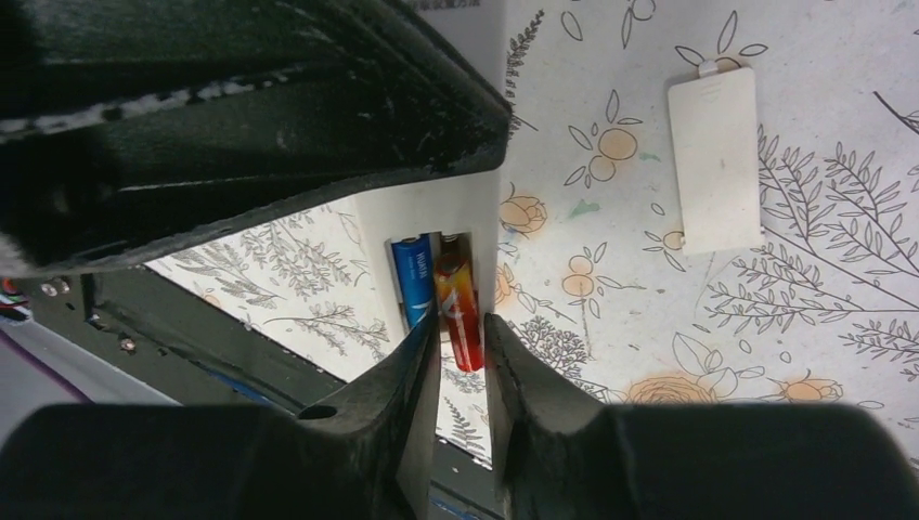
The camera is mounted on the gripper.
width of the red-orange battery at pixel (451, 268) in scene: 10 millimeters.
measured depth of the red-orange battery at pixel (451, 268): 128 millimeters.
